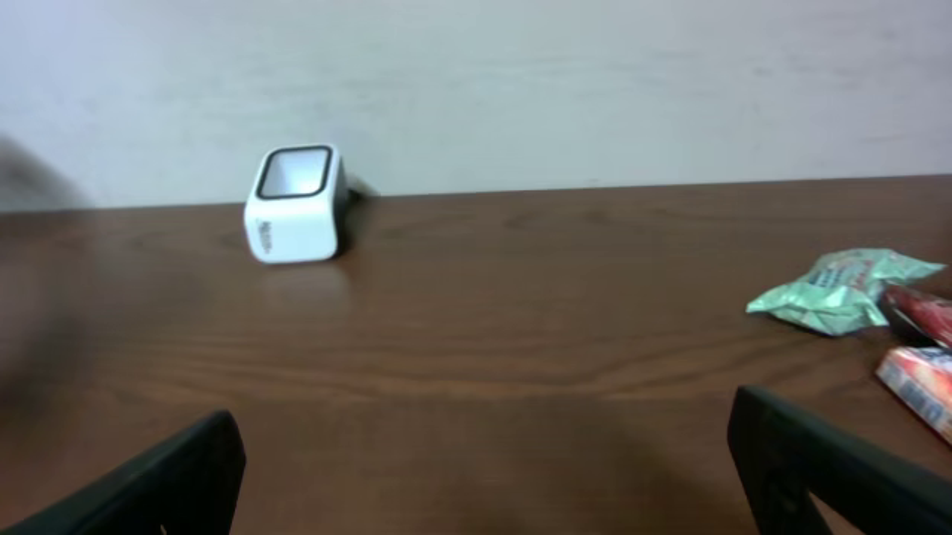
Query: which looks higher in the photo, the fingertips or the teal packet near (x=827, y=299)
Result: In the photo, the teal packet near (x=827, y=299) appears higher than the fingertips.
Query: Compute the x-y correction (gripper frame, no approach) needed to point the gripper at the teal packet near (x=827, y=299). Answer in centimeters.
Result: It's 24.8 cm to the right and 9.0 cm down in the gripper's frame.
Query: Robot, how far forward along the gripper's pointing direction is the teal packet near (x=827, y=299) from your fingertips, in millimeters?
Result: Looks like 225 mm.
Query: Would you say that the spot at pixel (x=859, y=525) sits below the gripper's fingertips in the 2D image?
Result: Yes.
